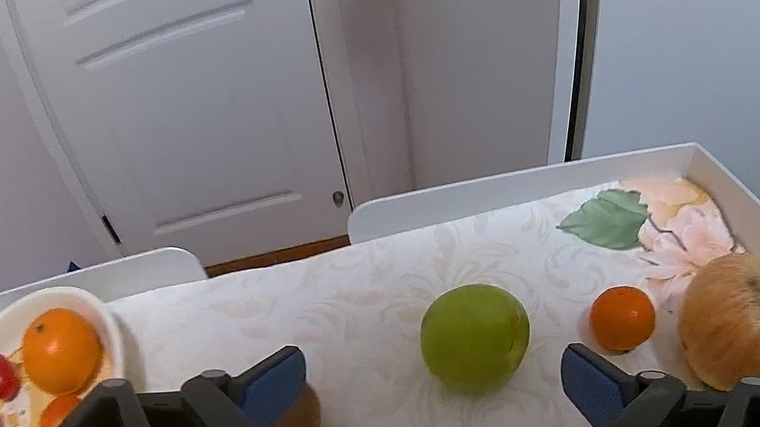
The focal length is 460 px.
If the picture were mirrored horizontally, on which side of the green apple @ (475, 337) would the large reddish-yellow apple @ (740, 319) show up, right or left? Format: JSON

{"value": "left"}

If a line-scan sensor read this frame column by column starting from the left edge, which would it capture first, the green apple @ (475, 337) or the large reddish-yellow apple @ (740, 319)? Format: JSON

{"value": "the green apple"}

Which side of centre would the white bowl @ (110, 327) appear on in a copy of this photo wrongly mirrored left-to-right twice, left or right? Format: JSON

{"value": "left"}

